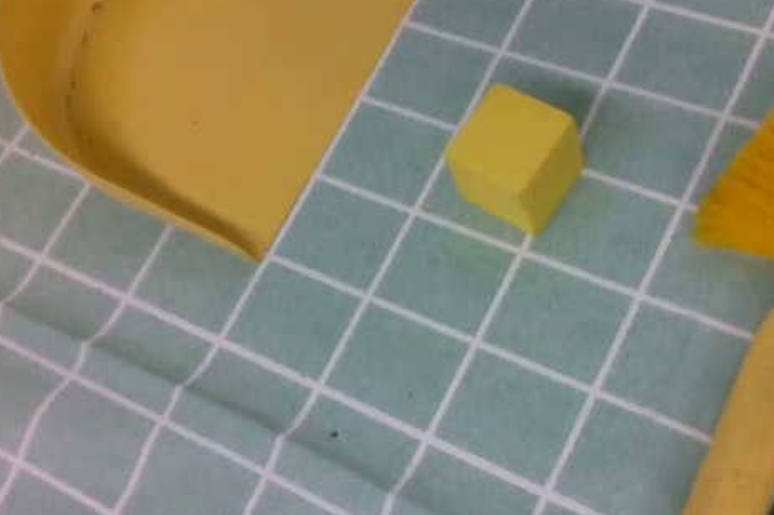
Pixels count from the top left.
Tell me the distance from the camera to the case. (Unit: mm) Not in this picture.
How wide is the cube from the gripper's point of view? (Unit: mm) 47
